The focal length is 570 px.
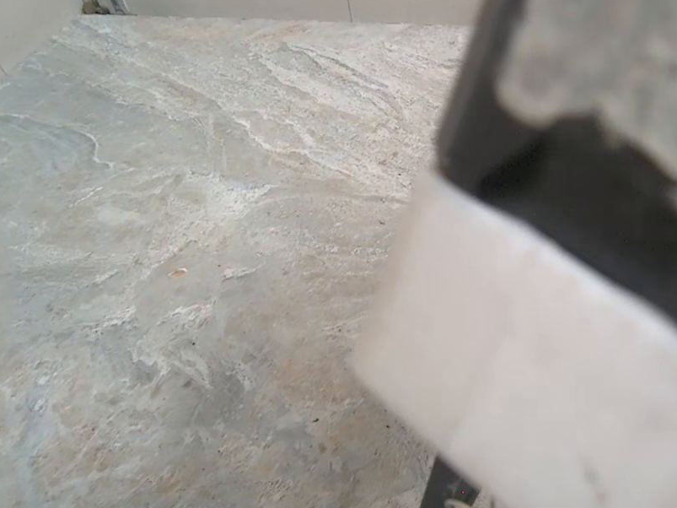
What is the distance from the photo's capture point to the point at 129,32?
690mm

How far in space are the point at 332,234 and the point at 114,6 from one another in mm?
535

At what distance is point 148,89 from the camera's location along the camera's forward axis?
1.973 feet

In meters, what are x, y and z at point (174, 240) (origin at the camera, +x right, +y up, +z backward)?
(-0.112, 0.011, -0.451)

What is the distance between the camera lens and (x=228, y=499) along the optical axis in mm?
315

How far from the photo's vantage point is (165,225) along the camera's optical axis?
0.464 metres

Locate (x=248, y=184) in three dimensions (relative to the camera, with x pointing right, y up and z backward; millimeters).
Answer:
(-66, 52, -478)

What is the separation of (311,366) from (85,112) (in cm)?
37.0

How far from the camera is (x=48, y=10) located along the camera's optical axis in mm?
731

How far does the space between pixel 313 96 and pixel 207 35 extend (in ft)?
0.602

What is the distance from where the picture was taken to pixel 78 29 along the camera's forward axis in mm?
713

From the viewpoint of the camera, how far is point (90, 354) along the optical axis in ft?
1.307

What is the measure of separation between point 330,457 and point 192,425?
0.272 ft

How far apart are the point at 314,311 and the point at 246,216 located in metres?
0.108

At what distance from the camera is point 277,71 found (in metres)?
0.581

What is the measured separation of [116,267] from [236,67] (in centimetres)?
24.5

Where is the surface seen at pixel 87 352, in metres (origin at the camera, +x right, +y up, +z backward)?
(-0.148, -0.055, -0.400)

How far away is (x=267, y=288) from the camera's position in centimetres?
40.3
